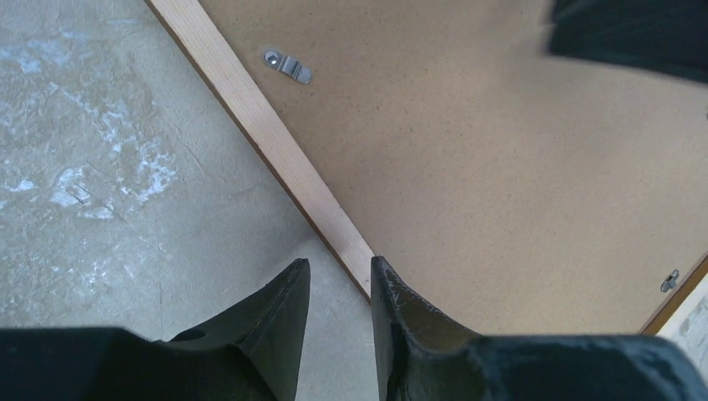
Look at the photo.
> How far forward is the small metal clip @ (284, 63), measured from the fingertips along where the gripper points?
About 7.3 centimeters.
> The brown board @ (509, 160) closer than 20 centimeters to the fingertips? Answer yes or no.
yes
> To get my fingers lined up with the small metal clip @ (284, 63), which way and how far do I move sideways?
2.6 centimeters left, approximately.
